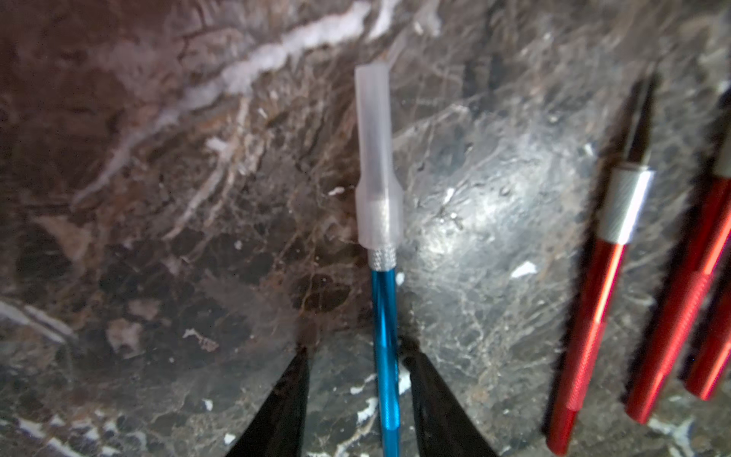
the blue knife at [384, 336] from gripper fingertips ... 2 cm
